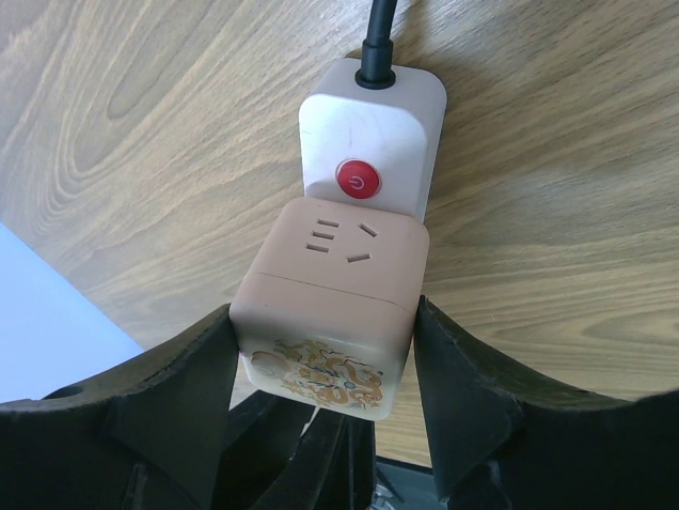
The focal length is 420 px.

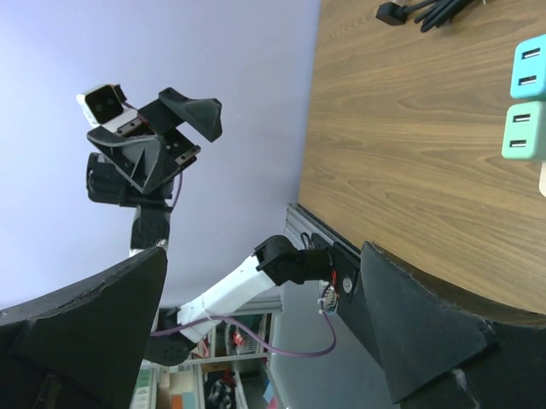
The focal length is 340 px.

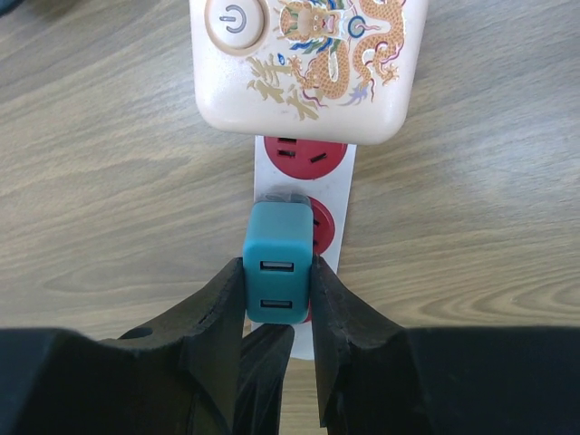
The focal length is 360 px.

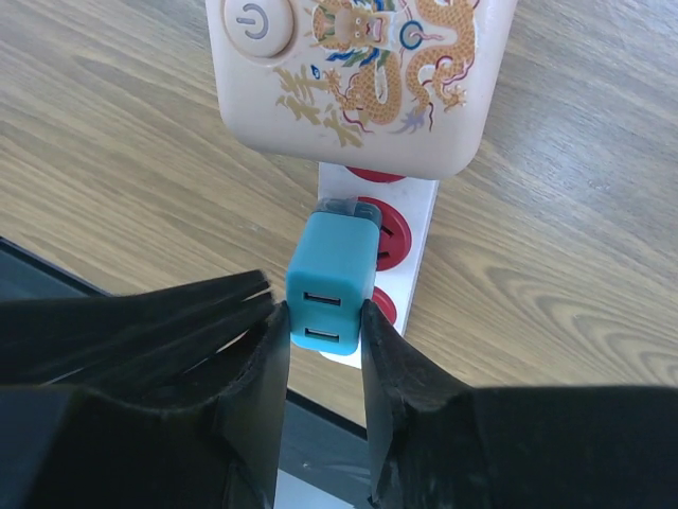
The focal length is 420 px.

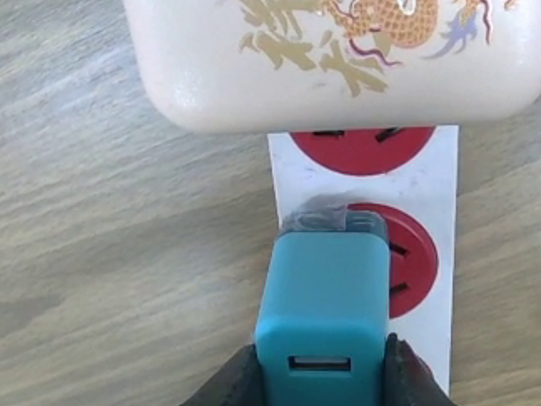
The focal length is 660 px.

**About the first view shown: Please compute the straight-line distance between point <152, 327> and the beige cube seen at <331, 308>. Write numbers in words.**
Forty-seven centimetres.

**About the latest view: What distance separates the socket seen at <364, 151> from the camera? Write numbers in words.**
Sixteen centimetres.

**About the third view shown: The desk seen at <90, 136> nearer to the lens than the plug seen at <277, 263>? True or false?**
False.

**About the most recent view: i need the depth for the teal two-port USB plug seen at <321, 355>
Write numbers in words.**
Thirteen centimetres.

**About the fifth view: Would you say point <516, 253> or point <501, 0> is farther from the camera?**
Point <516, 253>.

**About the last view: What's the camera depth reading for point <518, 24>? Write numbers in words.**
Nine centimetres.

